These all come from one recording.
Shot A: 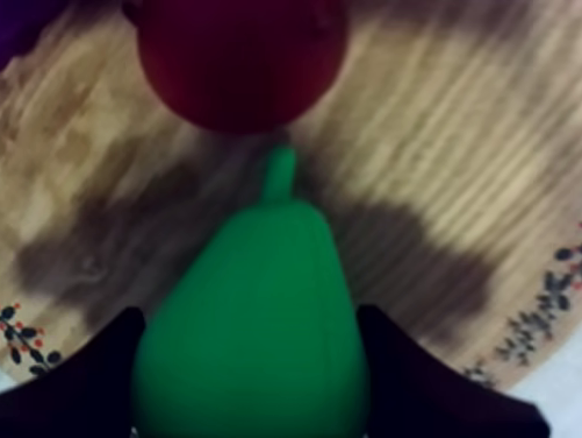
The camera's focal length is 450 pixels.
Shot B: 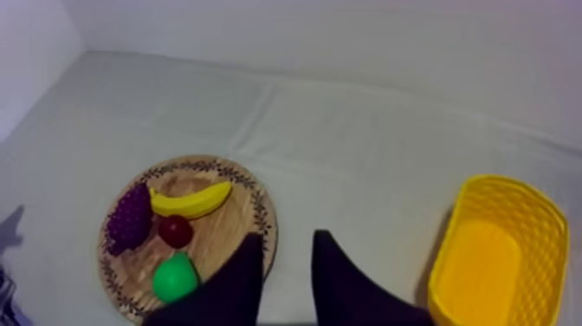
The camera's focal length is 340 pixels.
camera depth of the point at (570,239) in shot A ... 14 cm.
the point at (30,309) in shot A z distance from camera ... 15 cm.
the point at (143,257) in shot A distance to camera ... 14 cm.
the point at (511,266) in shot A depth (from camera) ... 15 cm.
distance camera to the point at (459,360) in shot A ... 16 cm.
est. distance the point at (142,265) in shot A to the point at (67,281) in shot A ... 3 cm.
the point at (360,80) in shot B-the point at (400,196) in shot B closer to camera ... The point at (400,196) in shot B.
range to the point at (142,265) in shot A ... 14 cm.
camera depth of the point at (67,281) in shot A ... 14 cm.
